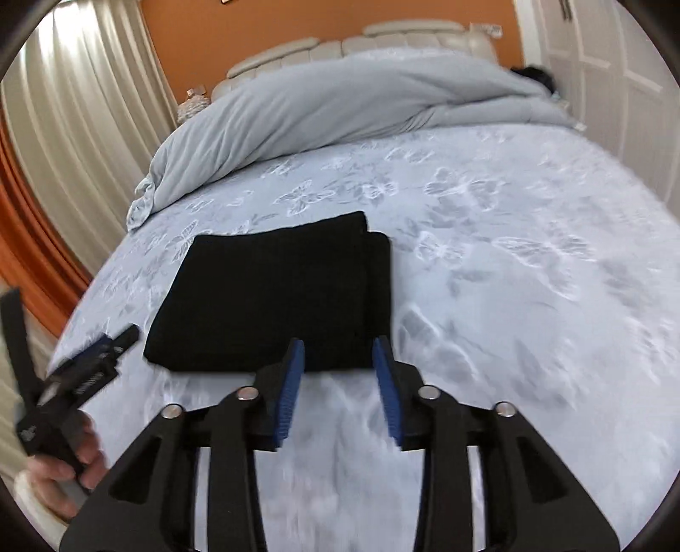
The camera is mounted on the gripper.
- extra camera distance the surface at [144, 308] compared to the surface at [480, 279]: 13.0 centimetres
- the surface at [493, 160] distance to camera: 46.8 centimetres
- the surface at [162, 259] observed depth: 51.3 centimetres
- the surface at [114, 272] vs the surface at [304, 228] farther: The surface at [114, 272]
